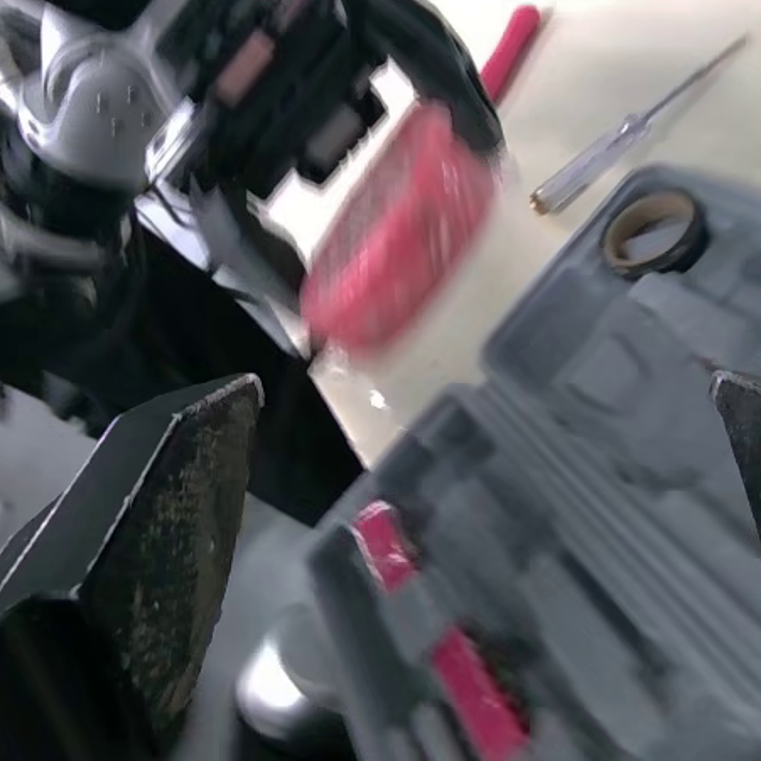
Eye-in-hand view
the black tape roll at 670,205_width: 4.2 centimetres
